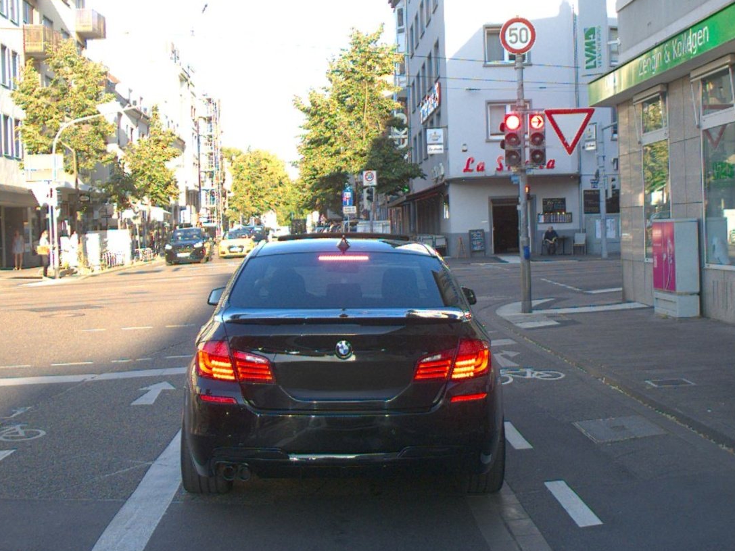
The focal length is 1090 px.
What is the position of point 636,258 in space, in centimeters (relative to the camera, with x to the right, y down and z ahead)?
(453, -27, 1835)

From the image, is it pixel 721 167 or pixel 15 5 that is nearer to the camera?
pixel 721 167

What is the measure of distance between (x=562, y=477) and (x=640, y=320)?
8.95 metres

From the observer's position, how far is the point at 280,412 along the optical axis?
18.7 ft

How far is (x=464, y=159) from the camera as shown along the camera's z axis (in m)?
46.7

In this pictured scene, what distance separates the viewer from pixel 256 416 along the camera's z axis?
5.58 metres

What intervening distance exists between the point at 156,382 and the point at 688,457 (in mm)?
5922

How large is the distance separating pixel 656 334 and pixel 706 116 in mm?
5626

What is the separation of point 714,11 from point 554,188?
3268 cm

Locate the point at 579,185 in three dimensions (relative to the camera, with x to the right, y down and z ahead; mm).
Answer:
(9157, -3699, 46967)

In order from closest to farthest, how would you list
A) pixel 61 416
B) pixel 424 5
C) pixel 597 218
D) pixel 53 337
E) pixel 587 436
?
pixel 587 436, pixel 61 416, pixel 53 337, pixel 597 218, pixel 424 5

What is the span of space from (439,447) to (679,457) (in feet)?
7.23

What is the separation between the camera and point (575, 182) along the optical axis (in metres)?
47.0

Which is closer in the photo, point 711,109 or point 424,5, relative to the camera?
point 711,109

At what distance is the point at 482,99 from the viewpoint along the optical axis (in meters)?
46.6

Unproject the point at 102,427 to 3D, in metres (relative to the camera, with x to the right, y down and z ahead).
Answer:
(-2.11, 1.15, 8.77)

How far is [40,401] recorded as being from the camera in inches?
396

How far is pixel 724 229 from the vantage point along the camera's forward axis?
1505 centimetres

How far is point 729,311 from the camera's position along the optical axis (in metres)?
14.3

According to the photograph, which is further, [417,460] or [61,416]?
[61,416]

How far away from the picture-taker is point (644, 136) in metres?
17.7

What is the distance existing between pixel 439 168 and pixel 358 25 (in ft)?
23.7

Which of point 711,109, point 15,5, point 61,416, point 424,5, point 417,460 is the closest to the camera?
point 417,460
